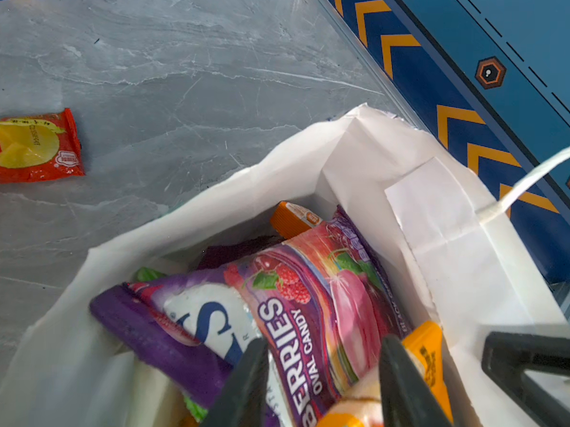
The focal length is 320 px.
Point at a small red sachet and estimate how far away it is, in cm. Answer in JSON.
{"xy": [32, 145], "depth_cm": 31.8}
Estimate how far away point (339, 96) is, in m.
0.514
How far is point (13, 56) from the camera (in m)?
0.381
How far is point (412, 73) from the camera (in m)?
0.593
